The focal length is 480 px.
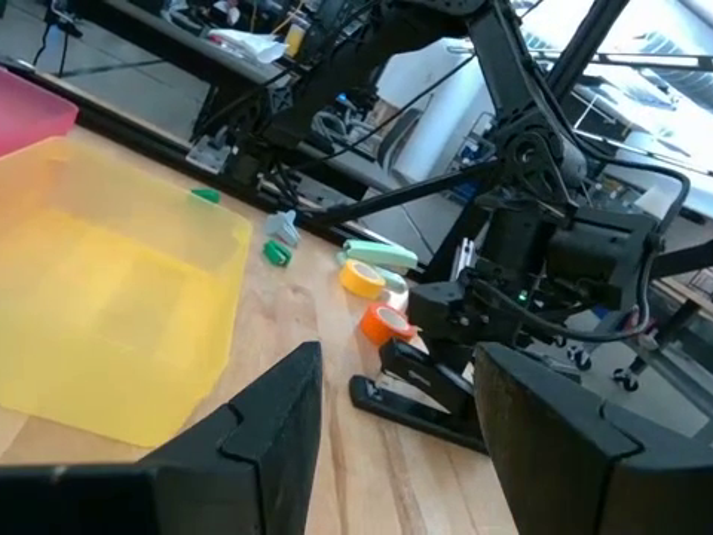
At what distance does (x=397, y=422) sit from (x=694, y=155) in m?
5.22

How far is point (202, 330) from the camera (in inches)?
15.37

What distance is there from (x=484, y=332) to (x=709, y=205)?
5197mm

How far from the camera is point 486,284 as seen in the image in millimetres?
407

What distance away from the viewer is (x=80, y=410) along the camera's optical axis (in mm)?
244

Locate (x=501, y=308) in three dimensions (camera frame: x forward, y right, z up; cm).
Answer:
(40.0, 12.0, -3.4)

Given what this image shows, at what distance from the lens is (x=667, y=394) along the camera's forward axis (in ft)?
12.36

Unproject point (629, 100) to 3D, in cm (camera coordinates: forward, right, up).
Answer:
(463.0, 261.0, 160.0)

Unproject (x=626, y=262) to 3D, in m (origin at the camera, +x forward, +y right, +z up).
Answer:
(0.356, 0.199, 0.004)

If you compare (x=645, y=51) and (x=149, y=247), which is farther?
(x=645, y=51)

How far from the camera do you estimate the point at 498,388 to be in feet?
0.30

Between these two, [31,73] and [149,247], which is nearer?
[149,247]

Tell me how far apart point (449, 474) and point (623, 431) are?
0.36m

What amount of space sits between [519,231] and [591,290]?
0.07 metres

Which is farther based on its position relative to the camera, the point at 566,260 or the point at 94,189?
the point at 94,189

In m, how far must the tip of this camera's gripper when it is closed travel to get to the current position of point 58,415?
0.22

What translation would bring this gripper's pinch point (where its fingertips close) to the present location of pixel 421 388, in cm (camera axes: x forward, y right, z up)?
(33.2, 5.1, -9.1)

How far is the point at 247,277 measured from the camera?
516mm

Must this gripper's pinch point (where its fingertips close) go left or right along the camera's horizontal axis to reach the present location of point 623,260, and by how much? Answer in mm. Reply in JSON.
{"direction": "right", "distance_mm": 188}

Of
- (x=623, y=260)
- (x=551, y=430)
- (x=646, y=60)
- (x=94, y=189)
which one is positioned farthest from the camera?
(x=646, y=60)

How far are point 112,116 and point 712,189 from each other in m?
5.25

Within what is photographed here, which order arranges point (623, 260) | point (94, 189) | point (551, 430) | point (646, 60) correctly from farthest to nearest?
1. point (646, 60)
2. point (94, 189)
3. point (623, 260)
4. point (551, 430)

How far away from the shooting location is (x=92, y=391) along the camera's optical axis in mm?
239

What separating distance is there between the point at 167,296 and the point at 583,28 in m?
0.67

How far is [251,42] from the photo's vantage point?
1142 mm

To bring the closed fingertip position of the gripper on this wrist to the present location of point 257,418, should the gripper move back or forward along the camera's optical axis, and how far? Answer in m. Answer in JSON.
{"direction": "back", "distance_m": 0.040}

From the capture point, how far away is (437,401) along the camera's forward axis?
1.456 ft
